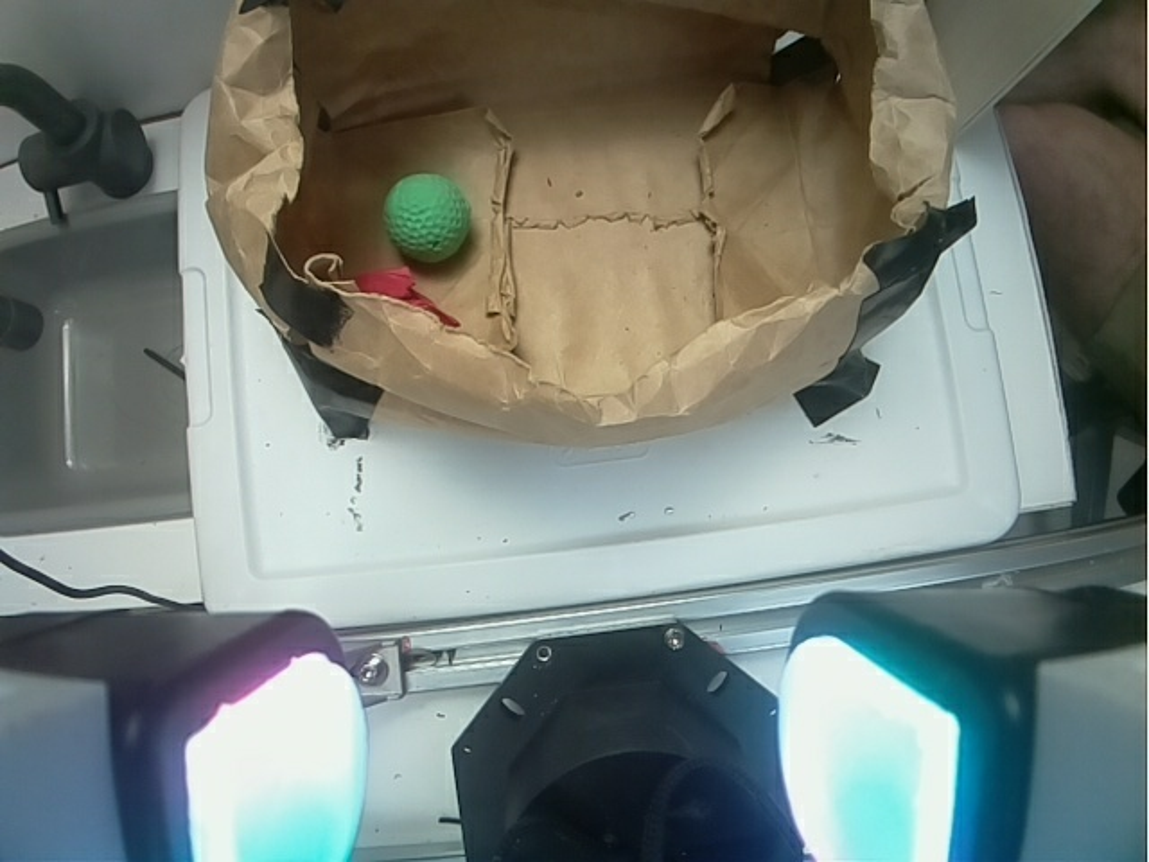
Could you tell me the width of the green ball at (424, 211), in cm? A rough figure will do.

I'd put it at 4 centimetres.

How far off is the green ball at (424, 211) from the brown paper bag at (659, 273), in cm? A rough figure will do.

approx 12 centimetres

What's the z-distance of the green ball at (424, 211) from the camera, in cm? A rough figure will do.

That's 27 centimetres.

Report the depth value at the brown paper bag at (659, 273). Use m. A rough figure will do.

Looks like 0.30 metres.

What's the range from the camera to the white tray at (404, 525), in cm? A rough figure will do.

Maybe 29 centimetres.

